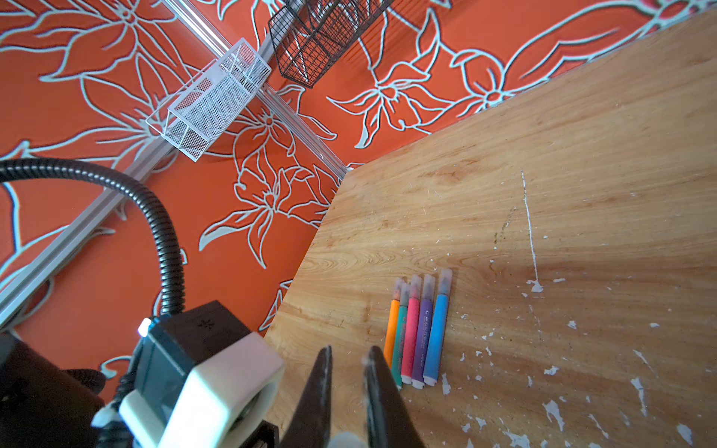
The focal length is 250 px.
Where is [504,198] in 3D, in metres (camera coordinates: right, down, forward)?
(0.224, -0.025, 0.363)

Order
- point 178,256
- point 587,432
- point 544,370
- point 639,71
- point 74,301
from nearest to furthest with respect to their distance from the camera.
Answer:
point 178,256
point 587,432
point 544,370
point 639,71
point 74,301

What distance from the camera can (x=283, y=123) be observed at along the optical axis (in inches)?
31.41

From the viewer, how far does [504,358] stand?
10.01 inches

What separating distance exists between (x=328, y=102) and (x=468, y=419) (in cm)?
69.9

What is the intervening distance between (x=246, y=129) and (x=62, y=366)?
0.597 meters

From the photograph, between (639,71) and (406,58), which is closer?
(639,71)

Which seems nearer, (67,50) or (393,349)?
(393,349)

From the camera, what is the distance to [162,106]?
1.861 feet

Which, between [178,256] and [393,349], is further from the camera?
[393,349]

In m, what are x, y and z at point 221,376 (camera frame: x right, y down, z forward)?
(-0.044, 0.051, 0.086)

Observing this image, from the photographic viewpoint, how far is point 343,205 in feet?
2.419

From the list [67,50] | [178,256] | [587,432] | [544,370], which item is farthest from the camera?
[67,50]

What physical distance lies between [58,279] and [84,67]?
403 mm

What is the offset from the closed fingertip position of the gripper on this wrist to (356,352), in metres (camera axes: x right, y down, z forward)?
(0.011, 0.148, 0.297)

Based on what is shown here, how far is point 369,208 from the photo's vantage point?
61.6 centimetres

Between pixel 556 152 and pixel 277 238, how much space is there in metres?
0.646

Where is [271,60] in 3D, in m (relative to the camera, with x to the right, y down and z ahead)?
(-0.203, -0.376, 0.646)

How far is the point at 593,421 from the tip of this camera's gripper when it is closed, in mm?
231

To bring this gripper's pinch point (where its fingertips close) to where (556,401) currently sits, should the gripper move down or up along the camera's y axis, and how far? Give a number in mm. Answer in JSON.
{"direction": "down", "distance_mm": 96}

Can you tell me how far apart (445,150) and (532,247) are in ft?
0.959

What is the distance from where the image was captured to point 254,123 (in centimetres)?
73.7

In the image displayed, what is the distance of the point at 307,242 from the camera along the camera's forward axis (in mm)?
796

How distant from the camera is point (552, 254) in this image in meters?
0.277

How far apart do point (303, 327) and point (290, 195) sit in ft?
1.265

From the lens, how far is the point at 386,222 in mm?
536

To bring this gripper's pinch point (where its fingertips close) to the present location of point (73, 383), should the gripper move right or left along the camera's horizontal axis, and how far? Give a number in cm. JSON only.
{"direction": "left", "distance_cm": 14.0}
